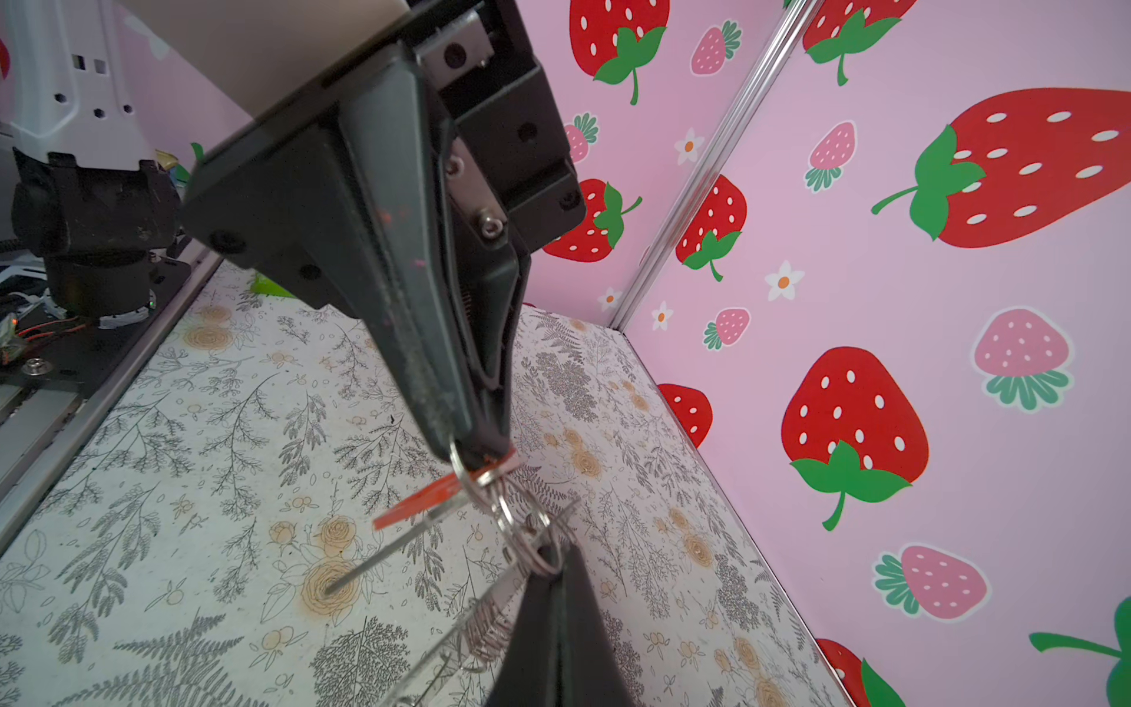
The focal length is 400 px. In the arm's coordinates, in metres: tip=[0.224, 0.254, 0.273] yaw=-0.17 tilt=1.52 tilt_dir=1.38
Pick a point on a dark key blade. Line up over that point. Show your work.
Dark key blade: at (375, 560)
Where the gripper would land: below the image
Error right in the image ≈ -0.031 m
Error up in the image ≈ 0.143 m
Image right, in the arm's axes = (cos(yaw), sin(yaw)) = (cos(-0.17), sin(-0.17)) = (0.986, -0.169)
Image up, in the arm's axes = (-sin(yaw), cos(yaw)) = (0.169, 0.986)
Move = error right · image right + error up · image up = -0.031 · (0.986, -0.169) + 0.143 · (0.169, 0.986) = (-0.006, 0.146) m
New position = tip + move = (0.224, 0.254) + (-0.006, 0.146) = (0.218, 0.400) m
Distance to move = √((-0.006)² + 0.146²) = 0.146 m
Already lined up (within 0.02 m)? 0.146 ≥ 0.02, so no
